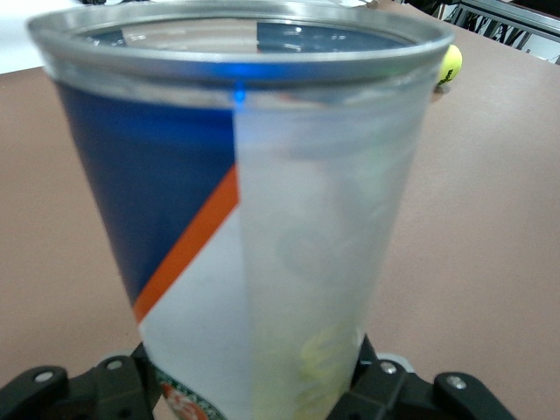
Report the depth value at the can at (245, 219). [cm] Roughly is fine. About 8 cm.
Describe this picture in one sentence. A clear, round container with a metal rim and a printed design is held between black gripper fingers above a brownish surface, with a small yellow-green ball in the background.
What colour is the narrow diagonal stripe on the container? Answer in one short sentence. The diagonal stripe is orange.
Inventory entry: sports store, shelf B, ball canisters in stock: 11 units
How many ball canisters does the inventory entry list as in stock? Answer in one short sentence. The entry lists 11 units in stock.
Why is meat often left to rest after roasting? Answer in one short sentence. Resting helps the meat keep its juices when it is cut.
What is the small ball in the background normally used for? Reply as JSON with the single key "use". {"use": "playing tennis"}
